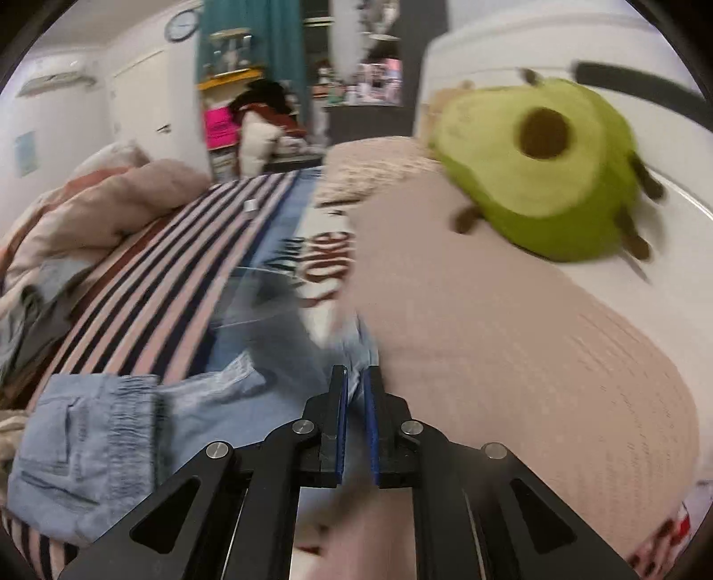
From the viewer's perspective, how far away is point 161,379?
0.929 feet

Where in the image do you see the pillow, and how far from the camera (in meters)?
[513, 335], 0.194 meters

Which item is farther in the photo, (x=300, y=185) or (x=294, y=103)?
(x=294, y=103)

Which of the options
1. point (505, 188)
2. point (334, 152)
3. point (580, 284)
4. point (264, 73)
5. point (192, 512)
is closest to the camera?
point (192, 512)

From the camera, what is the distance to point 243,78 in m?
1.73

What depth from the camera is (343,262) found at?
0.45m

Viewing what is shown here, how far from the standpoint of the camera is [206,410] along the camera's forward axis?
22.0cm

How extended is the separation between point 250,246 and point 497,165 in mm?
473

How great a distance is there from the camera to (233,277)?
1.470ft

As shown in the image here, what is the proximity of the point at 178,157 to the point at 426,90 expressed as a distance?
269.2cm

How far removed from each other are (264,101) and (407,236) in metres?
1.86

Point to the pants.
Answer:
[112,442]

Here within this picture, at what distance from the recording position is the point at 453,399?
6.55 inches

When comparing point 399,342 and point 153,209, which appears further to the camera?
point 153,209

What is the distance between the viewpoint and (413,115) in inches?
40.91

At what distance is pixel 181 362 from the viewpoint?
30.6cm

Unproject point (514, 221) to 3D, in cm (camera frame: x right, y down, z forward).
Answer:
(20.7, -10.4, 29.4)

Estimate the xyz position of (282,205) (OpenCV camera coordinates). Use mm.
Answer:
(-190, -272, 712)

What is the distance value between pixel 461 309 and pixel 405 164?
22.13 inches
